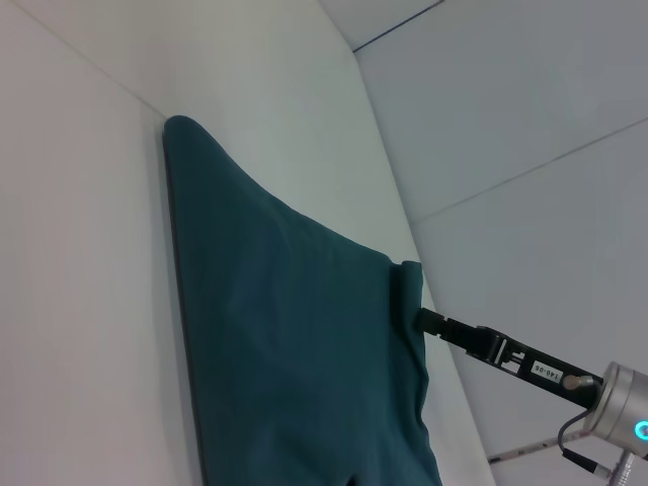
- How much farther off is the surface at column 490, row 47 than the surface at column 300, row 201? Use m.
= 0.48
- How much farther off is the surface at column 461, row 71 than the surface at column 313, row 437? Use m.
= 0.72
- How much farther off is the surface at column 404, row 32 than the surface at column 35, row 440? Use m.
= 0.95
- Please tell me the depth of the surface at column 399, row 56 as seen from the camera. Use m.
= 1.16
